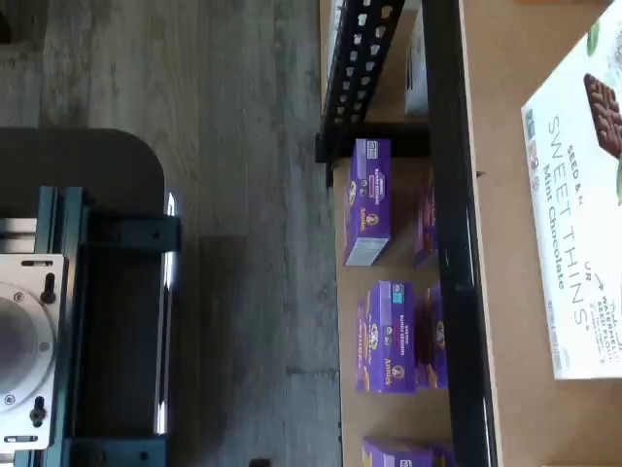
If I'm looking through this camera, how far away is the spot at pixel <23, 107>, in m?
1.118 m.

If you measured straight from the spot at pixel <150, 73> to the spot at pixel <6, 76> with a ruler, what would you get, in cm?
27.3 cm.

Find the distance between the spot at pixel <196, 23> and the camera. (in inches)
46.4 in.

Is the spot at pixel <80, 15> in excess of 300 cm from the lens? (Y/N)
N.

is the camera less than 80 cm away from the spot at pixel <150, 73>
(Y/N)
N.

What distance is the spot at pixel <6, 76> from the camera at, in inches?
44.6 in.

